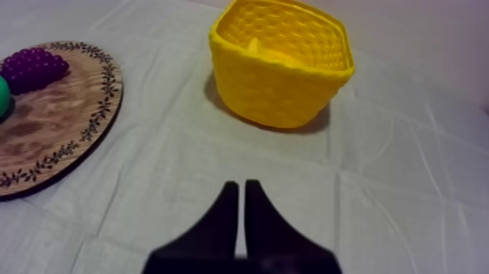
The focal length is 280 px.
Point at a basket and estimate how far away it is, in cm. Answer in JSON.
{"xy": [280, 80], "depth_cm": 29.8}
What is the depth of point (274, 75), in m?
0.29
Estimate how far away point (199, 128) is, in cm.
34.5
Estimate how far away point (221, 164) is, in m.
0.32
